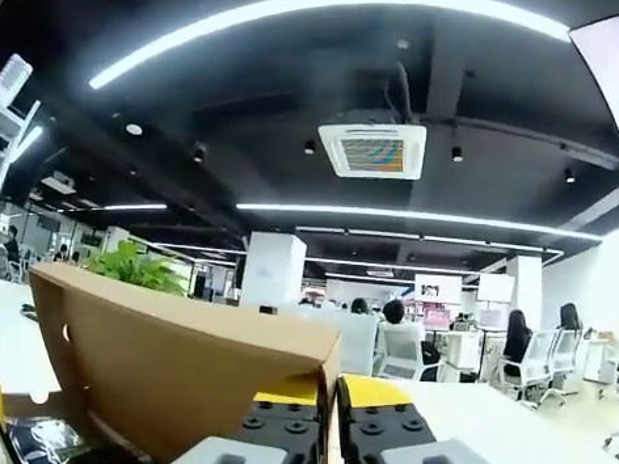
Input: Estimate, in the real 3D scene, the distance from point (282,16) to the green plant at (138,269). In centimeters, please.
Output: Roughly 190.0 centimeters in a straight line.
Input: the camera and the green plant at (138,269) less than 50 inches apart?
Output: Yes.
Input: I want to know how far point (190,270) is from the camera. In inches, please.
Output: Maybe 200.0 inches.
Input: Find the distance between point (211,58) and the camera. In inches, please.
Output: 75.1 inches from the camera.
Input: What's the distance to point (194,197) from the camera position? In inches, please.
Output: Estimated at 170.6 inches.
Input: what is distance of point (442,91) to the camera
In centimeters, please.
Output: Point (442,91) sits about 196.1 centimeters away.
